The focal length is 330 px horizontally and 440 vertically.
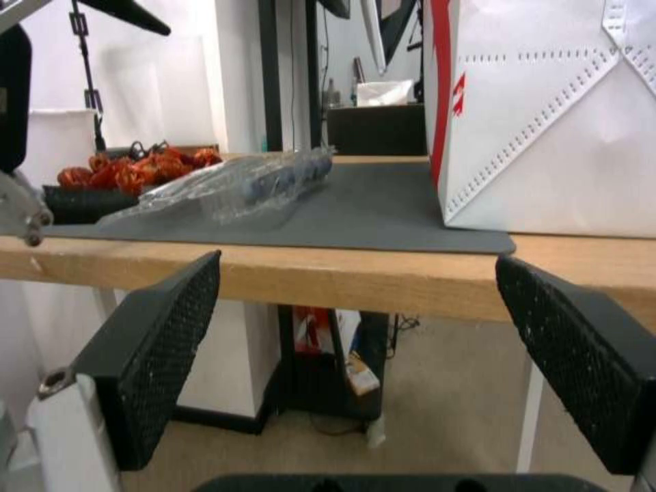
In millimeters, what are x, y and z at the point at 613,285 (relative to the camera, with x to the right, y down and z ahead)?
(151, 16, 175)

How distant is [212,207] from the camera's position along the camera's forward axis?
0.956 ft

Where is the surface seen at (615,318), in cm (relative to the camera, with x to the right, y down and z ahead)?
(6.9, 1.3, 7.9)

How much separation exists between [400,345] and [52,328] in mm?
1468

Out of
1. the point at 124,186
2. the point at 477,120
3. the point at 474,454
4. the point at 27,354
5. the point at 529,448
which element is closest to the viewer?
the point at 477,120

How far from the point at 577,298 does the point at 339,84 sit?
2.75 metres

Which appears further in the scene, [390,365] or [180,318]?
[390,365]

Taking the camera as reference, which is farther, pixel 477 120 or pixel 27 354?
pixel 27 354

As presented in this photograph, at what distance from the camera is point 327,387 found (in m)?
1.23

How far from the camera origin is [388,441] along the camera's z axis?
1116mm

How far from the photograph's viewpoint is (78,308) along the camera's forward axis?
4.111ft

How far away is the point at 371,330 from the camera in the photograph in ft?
4.95

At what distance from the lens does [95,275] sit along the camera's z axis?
26.0cm

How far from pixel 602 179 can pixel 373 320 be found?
1.37 m

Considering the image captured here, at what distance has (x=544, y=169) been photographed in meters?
0.23

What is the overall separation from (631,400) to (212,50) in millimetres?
983

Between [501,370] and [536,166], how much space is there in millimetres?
1385

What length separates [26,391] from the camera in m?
1.31

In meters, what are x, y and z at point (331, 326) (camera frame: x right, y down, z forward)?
(0.007, 0.213, 1.170)

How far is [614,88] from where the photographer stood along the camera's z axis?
0.695 ft

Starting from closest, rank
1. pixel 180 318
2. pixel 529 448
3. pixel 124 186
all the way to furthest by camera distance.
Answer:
pixel 180 318, pixel 124 186, pixel 529 448

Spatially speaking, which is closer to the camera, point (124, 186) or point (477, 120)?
point (477, 120)

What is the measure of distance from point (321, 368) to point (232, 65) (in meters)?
0.87
